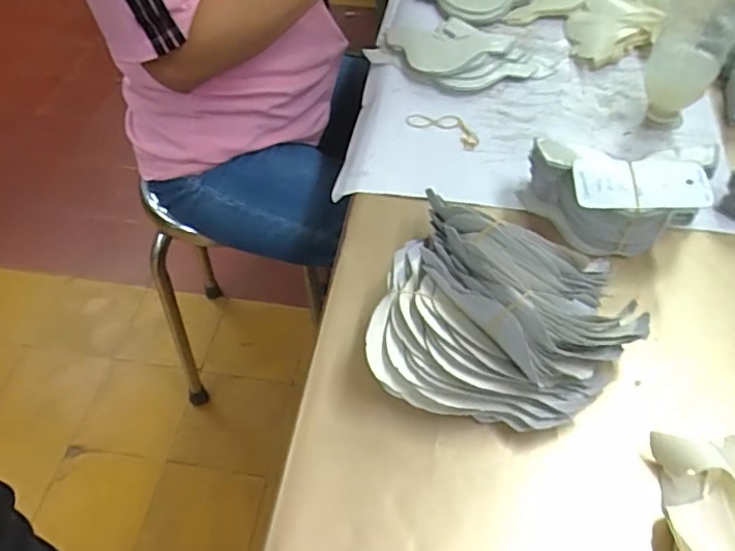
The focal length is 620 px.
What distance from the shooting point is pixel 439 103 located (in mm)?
645

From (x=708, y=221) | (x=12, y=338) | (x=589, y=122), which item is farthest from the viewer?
(x=12, y=338)

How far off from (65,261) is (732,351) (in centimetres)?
153.5

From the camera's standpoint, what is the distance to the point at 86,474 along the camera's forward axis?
113.9 cm

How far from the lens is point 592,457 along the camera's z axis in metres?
0.426

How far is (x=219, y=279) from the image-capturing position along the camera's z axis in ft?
4.301

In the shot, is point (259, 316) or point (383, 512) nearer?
point (383, 512)

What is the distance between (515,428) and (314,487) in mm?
144

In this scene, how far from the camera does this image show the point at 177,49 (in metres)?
0.605

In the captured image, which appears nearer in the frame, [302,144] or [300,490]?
[300,490]

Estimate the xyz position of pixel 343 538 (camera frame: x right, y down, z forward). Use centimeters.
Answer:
(-1.5, 16.7, 39.3)

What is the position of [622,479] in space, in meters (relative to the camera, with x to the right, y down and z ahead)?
(0.172, 0.137, 0.417)

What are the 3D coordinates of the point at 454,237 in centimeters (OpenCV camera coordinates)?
(6.5, -2.8, 46.2)

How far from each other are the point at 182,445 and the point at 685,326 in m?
0.938

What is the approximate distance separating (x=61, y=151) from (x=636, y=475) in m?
1.590

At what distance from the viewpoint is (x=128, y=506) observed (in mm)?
1092

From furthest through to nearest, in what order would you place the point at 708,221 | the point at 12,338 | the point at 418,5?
the point at 12,338
the point at 418,5
the point at 708,221

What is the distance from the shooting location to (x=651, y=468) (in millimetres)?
419

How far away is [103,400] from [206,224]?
594 millimetres

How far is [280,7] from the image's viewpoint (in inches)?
24.26

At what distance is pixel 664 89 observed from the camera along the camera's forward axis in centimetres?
60.3

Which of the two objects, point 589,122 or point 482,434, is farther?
point 589,122

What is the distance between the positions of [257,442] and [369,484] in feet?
2.580
